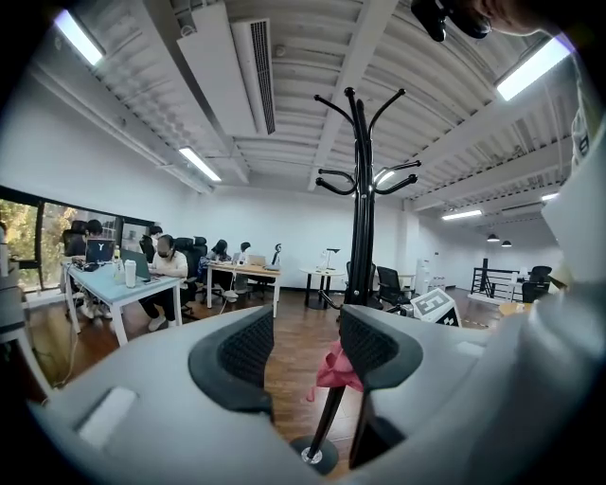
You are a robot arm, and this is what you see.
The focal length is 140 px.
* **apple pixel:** not in this picture
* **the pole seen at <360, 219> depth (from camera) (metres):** 0.35
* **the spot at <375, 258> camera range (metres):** 3.62
